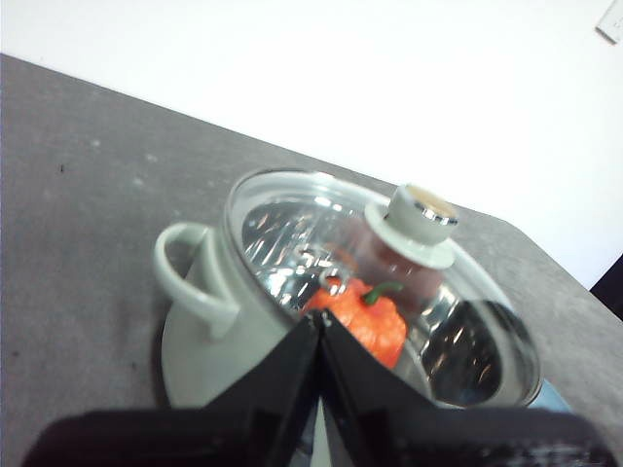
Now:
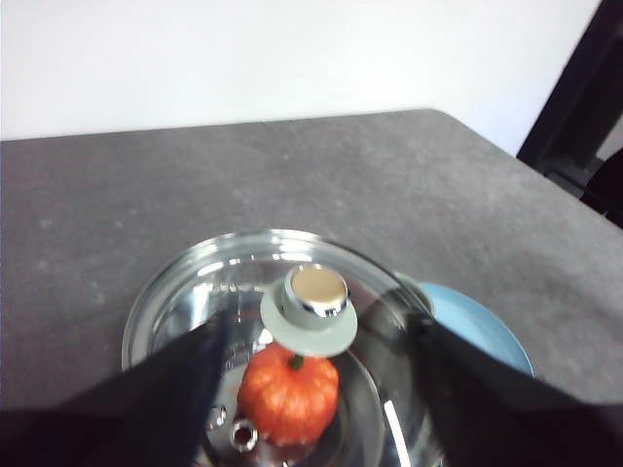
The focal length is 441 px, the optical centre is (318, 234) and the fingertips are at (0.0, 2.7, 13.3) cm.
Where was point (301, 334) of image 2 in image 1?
[402, 239]
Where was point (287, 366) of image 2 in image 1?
[359, 300]
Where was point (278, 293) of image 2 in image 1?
[383, 207]
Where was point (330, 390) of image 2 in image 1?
[397, 336]
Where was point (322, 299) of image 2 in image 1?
[433, 205]
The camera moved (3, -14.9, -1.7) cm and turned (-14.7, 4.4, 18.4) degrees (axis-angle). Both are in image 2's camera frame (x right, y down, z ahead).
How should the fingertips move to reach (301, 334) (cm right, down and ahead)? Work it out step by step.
Same point in image 1: (402, 239)
Lens distortion: small
Without the rotation = (402, 239) rotated by (14.7, -4.4, -18.4) degrees = (349, 104)
Disparity in y = 104 - 334 = -230 px
Pixels from centre = 104 - 234 = -130 px
Depth = (focal length * move down - pixels from centre * move ahead) / disparity = (441 * (-14.9) - (-130) * (-1.7)) / (-230) = (-6570.9 - 221) / (-230) = -6791.9 / (-230) = 29.5 cm
Right of the camera = (x - centre x) * depth / focal length = (301 - 318) * 29.5 / 441 = -1.1 cm
Down from the camera = (y - centre y) * depth / focal length = (334 - 234) * 29.5 / 441 = 6.7 cm
Offset = (right, down, depth) - fingertips = (-1.1, 6.7, 29.5) - (0.0, 2.7, 13.3) = (-1.1, 4.0, 16.2) cm
Between the fingers? no
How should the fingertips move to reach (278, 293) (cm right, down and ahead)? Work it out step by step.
Same point in image 1: (383, 207)
Lens distortion: small
Without the rotation = (383, 207) rotated by (14.7, -4.4, -18.4) degrees = (321, 77)
Disparity in y = 77 - 293 = -216 px
Pixels from centre = 77 - 234 = -157 px
Depth = (focal length * move down - pixels from centre * move ahead) / disparity = (441 * (-14.9) - (-157) * (-1.7)) / (-216) = (-6570.9 - 266.9) / (-216) = -6837.8 / (-216) = 31.7 cm
Right of the camera = (x - centre x) * depth / focal length = (278 - 318) * 31.7 / 441 = -2.9 cm
Down from the camera = (y - centre y) * depth / focal length = (293 - 234) * 31.7 / 441 = 4.2 cm
Offset = (right, down, depth) - fingertips = (-2.9, 4.2, 31.7) - (0.0, 2.7, 13.3) = (-2.9, 1.5, 18.4) cm
Between the fingers? no
